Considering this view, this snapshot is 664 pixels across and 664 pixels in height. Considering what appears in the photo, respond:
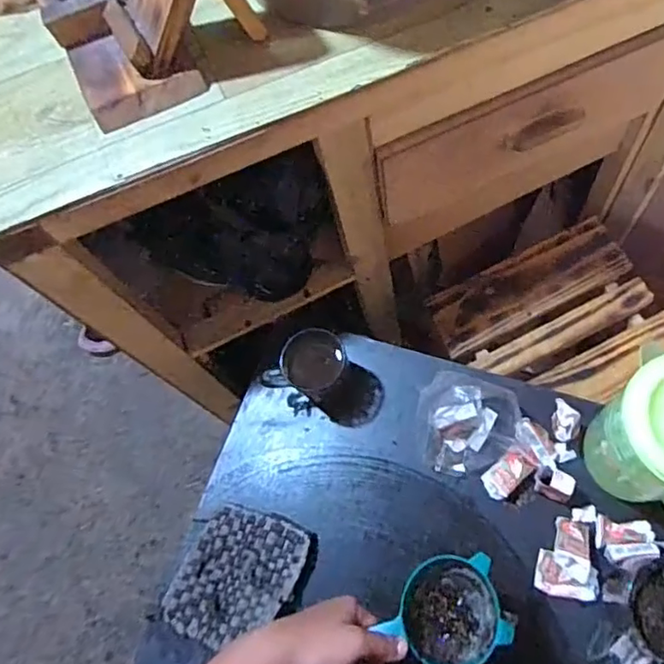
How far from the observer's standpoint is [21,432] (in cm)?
161.2

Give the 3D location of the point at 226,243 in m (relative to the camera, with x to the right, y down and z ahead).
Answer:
(-0.133, -0.120, 0.774)

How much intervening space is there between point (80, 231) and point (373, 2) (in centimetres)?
33.4

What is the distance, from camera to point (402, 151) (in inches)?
23.41

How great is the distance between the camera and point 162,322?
740mm

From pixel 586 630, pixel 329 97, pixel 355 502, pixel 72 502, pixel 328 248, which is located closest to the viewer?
pixel 329 97

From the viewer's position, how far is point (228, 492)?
689 mm

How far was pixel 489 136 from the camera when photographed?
0.65 m

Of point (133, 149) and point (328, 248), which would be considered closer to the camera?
point (133, 149)

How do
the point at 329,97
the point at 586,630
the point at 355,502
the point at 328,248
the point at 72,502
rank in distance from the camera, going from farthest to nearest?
the point at 72,502 → the point at 328,248 → the point at 355,502 → the point at 586,630 → the point at 329,97

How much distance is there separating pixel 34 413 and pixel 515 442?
1367mm

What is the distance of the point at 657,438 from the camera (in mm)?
442

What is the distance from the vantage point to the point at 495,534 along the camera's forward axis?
24.69 inches

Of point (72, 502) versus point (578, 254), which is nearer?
point (578, 254)

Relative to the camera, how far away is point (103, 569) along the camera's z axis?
1.44 metres

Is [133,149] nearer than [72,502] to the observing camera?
Yes

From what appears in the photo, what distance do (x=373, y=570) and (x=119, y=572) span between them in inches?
38.96

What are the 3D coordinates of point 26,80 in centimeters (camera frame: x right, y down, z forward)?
(-27.5, -23.4, 54.8)

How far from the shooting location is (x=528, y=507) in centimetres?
62.8

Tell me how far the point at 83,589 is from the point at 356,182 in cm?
121.4

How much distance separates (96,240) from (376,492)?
430 mm

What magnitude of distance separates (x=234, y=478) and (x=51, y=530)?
982mm

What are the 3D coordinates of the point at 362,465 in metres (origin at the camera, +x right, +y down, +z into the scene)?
(0.040, 0.148, 0.681)
